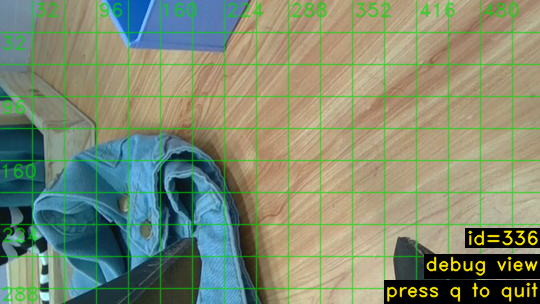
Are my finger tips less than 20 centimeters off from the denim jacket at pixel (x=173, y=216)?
no
